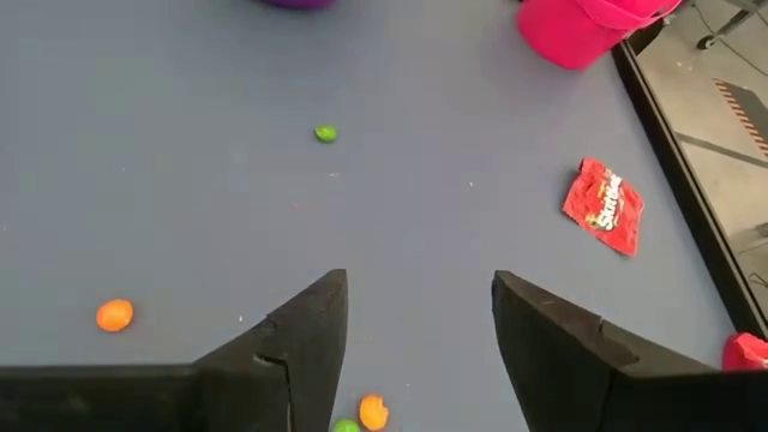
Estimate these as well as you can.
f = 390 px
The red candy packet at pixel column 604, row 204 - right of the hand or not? Yes.
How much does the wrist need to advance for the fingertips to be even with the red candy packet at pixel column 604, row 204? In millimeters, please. 229 millimeters.
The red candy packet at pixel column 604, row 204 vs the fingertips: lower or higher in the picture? Higher.
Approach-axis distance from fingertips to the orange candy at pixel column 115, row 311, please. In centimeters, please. 5.6 centimeters.
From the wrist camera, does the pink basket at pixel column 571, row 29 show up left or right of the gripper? Right.
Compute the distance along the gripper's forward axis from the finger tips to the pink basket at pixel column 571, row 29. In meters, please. 0.366 meters.
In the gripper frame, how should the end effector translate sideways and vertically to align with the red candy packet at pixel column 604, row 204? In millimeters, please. 182 millimeters to the right and 53 millimeters down.
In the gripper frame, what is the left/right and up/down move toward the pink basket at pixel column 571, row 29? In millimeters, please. 190 millimeters to the right and 100 millimeters up.
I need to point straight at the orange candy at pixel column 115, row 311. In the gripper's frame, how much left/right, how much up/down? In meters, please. 0.136 meters to the left and 0.048 meters down.
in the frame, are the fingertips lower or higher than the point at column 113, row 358 Higher.
